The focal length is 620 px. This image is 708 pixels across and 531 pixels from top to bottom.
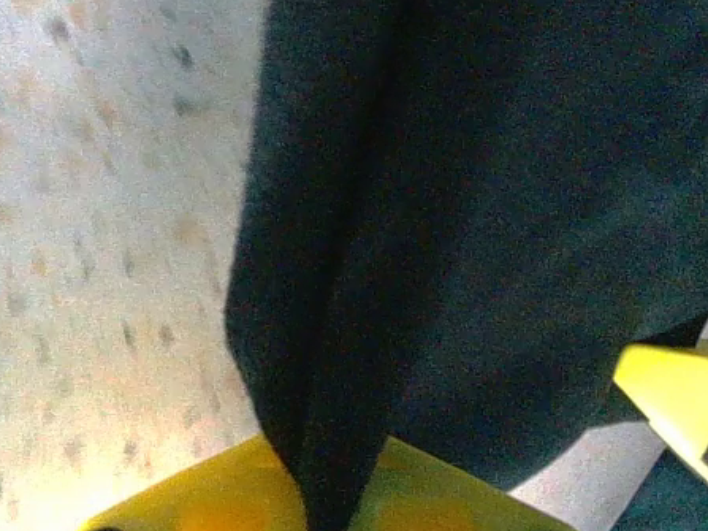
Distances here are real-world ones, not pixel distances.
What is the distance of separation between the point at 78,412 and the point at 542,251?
101mm

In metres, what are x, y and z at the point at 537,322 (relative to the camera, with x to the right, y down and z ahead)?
(0.047, 0.014, 0.161)

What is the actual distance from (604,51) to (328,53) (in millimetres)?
66

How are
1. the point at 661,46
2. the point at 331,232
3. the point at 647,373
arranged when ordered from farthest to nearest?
the point at 647,373, the point at 661,46, the point at 331,232

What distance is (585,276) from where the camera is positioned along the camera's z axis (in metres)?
0.166

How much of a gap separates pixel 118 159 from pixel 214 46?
17 millimetres

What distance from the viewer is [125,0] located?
59 millimetres

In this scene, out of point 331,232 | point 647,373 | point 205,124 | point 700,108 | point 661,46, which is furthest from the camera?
point 647,373

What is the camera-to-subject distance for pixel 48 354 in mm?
74

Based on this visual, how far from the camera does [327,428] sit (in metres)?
0.086

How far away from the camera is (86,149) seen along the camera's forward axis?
6.4 centimetres

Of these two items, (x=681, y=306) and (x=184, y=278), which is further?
(x=681, y=306)

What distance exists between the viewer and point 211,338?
0.093m

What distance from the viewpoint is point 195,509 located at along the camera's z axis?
0.070 metres

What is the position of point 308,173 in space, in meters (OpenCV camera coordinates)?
(-0.007, -0.013, 0.087)

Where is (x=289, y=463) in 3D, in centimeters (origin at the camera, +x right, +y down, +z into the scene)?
(-0.8, 2.5, 8.0)

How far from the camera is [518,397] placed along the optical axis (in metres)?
0.178

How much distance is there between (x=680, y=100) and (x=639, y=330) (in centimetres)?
10.2

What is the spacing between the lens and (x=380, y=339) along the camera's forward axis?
0.286 ft

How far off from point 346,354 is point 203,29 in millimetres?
48

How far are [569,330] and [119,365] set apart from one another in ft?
0.440

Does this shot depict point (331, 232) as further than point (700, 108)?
No
